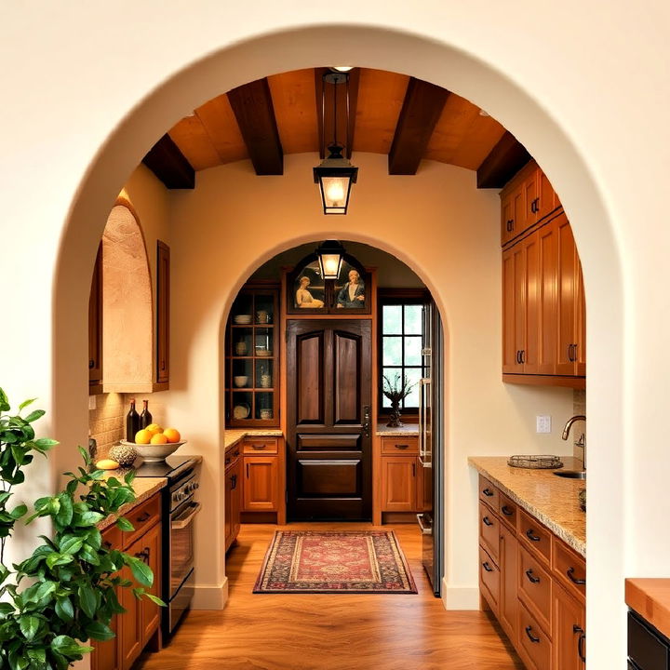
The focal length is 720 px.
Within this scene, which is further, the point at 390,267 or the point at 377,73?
the point at 390,267

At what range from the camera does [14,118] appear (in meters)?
1.80

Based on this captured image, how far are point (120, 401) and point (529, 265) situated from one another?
2.69 meters

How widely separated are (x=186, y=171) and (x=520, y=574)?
2905 millimetres

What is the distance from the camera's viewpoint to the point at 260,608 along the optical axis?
178 inches

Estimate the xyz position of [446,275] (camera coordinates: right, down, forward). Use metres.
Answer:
(0.69, -0.37, 4.49)

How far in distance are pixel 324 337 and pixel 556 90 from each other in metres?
5.24

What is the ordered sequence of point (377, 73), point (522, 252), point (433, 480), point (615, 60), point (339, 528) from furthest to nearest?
1. point (339, 528)
2. point (433, 480)
3. point (522, 252)
4. point (377, 73)
5. point (615, 60)

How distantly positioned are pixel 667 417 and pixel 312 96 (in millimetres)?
2429

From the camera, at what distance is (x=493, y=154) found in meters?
4.09

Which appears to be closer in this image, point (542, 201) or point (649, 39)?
point (649, 39)

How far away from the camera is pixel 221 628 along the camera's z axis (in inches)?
164

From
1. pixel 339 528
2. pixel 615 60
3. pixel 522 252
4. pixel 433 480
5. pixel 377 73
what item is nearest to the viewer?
pixel 615 60

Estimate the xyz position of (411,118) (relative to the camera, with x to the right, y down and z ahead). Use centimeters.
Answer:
(38, -107, 356)

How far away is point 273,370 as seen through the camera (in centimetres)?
714

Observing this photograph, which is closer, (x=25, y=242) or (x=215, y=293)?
(x=25, y=242)

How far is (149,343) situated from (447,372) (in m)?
1.82

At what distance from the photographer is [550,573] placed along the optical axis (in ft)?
9.45

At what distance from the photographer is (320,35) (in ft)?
5.98

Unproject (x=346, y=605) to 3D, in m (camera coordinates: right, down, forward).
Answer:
(0.07, 1.71, 4.57)

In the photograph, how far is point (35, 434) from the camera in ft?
5.84

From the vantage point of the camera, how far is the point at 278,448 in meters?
6.82

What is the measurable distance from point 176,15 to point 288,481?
5.54 metres
